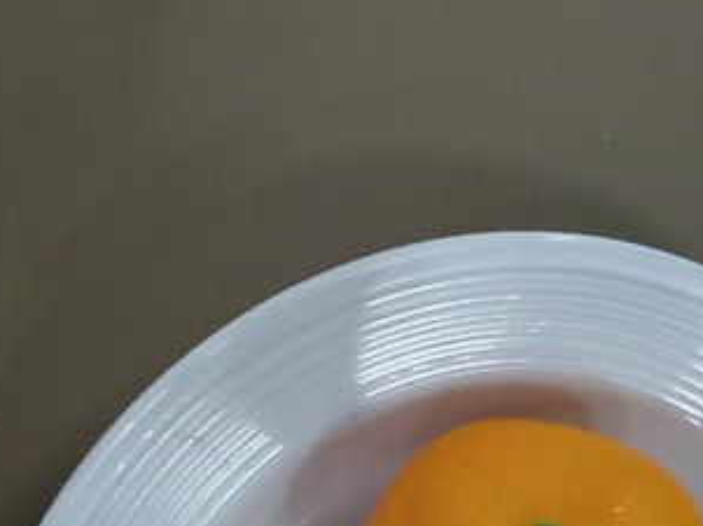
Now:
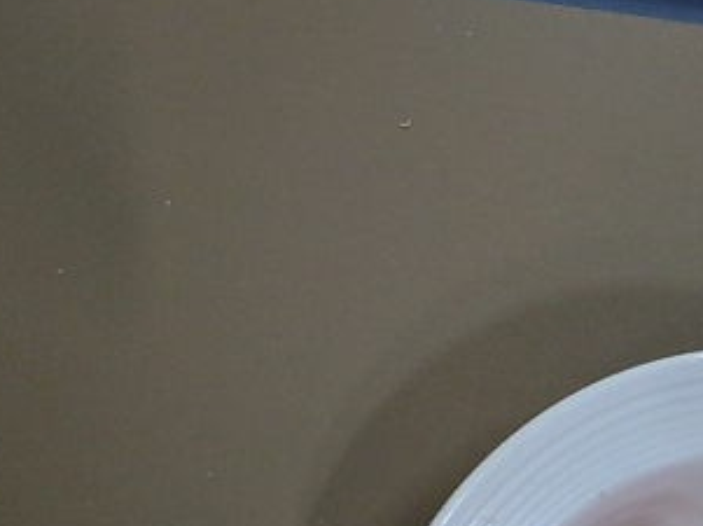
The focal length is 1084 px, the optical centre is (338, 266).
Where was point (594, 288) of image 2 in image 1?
[389, 153]
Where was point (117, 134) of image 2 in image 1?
out of view
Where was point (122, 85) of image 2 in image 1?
out of view
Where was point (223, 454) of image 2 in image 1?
out of view
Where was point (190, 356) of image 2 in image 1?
out of view
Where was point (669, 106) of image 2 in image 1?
out of view
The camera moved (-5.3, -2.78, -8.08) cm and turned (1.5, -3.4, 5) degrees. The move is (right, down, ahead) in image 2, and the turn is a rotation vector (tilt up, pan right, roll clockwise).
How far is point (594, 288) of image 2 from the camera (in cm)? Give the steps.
Match in image 1: (389, 153)
Lens distortion: small
With the camera's turn undone = (389, 153) rotated by (-1.5, 3.4, -5) degrees = (445, 174)
Disparity in x = 445 - 594 = -149 px
Pixels from centre = 445 - 338 = 107 px
Depth = (focal length * move right - pixels from centre * move ahead) / disparity = (1084 * (-5.3) - 107 * (-8.08)) / (-149) = (-5745.2 - (-864.56)) / (-149) = -4880.64 / (-149) = 32.8 cm
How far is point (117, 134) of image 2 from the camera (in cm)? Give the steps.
Match in image 1: out of view, so can't triangulate
Estimated depth ~ 31.2 cm
